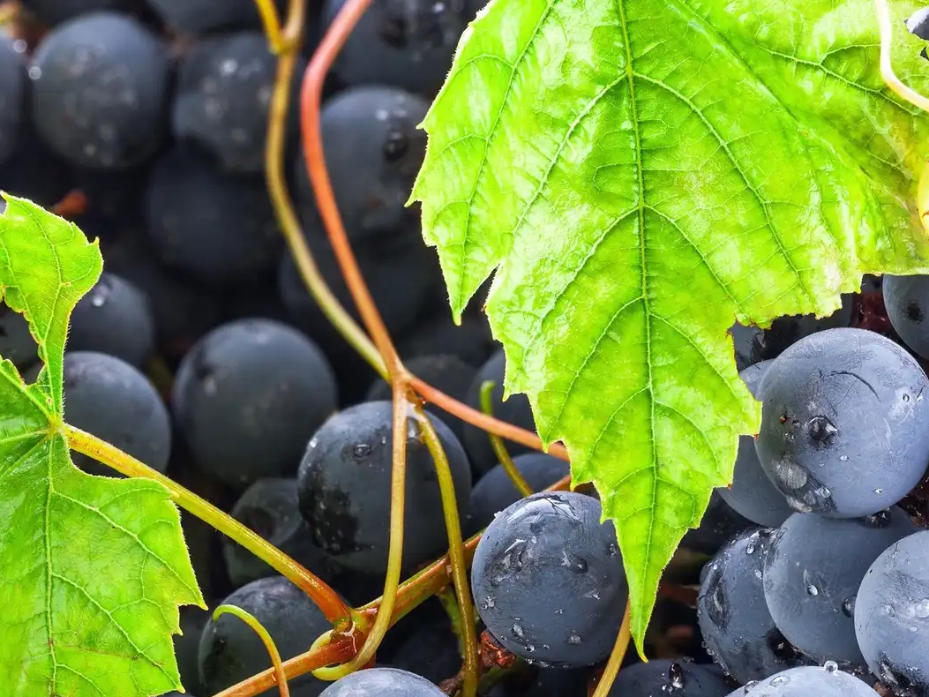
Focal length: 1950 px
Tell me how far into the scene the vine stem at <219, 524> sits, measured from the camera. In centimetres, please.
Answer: 18.2 cm
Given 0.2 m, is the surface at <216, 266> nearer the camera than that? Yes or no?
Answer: no
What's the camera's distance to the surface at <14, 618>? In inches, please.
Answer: 6.9 in
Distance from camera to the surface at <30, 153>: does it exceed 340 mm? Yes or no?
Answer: no
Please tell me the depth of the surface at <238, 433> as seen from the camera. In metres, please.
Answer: 0.221 m
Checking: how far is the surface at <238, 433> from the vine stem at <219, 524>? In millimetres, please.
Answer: 40 mm
